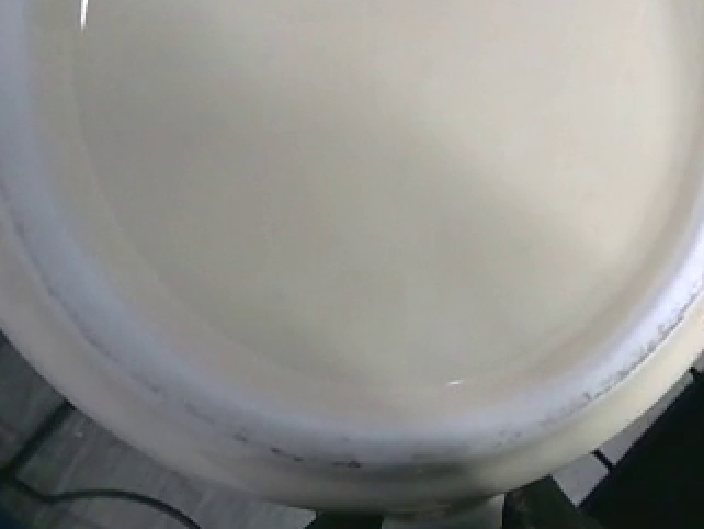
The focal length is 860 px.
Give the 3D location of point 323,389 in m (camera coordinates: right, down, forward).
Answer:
(-0.003, 0.012, 0.086)

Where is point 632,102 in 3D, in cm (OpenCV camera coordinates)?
(2.9, -1.7, 8.8)

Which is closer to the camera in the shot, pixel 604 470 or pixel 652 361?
pixel 652 361

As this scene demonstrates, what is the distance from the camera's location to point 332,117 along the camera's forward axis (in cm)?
8.6

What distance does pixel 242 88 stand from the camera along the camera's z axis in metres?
0.085

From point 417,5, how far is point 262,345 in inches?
1.43

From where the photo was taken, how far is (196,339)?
8.5 centimetres

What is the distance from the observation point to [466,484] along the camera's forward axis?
9.0 cm

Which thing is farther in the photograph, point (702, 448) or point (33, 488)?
point (33, 488)

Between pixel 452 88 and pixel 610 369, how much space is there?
0.033 meters

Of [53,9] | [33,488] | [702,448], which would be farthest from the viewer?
[33,488]

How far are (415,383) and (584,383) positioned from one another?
0.018 m

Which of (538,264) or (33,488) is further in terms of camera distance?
(33,488)

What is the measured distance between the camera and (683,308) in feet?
0.292

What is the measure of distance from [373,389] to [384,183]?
20mm

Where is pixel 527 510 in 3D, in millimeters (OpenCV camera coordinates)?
(21, 30, 101)

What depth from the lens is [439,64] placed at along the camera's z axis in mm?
86

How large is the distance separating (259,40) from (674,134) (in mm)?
43

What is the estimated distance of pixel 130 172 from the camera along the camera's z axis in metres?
0.085

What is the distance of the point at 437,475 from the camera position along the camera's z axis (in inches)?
3.48

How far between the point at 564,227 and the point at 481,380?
0.018 m

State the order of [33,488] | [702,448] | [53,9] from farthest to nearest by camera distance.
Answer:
[33,488]
[702,448]
[53,9]

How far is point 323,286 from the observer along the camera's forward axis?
0.282 ft
